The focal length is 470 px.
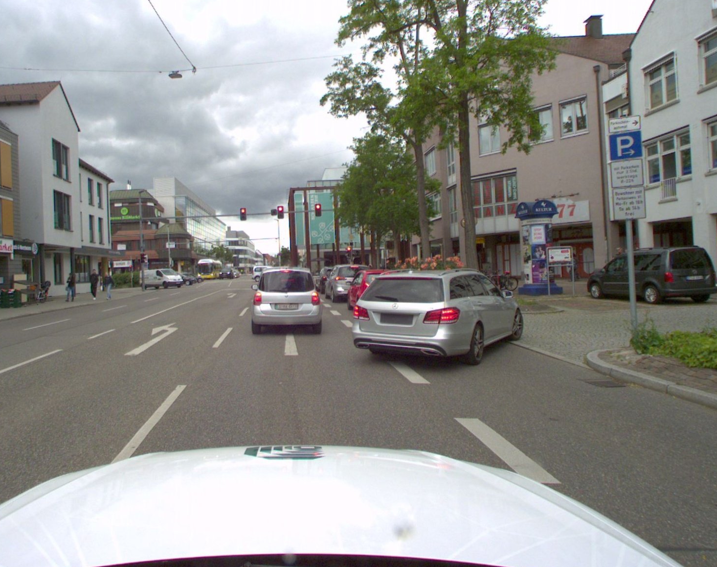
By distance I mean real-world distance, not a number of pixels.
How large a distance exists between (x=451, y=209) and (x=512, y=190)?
558 cm

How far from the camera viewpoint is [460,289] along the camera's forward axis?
26.2 feet

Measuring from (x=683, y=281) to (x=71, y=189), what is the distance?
31690 millimetres

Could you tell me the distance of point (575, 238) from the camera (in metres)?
33.8

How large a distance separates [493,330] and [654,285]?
36.8 ft

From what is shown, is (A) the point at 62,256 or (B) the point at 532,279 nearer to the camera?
(B) the point at 532,279

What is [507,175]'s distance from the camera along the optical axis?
109 feet

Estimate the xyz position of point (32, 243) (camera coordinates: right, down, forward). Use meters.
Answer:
(-17.76, -2.10, 22.98)

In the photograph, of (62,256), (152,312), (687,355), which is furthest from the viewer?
(62,256)

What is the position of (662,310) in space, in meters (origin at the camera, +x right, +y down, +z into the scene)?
(8.63, 0.73, 15.72)

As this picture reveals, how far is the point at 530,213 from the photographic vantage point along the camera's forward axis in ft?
73.0

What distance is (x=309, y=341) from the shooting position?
994 centimetres

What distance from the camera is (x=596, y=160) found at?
29.8 metres

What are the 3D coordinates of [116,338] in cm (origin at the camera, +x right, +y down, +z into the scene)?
(-539, 121, 974)

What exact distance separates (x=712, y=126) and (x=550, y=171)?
9.77 metres

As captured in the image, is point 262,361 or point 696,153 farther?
point 696,153

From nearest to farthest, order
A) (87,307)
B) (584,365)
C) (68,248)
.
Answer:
(584,365), (87,307), (68,248)

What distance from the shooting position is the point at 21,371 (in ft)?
21.1

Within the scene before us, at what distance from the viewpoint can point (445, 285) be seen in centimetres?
745

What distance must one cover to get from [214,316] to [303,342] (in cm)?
596

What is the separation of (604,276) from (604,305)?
2.54 meters

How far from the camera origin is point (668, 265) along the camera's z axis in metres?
17.2

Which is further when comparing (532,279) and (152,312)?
(532,279)
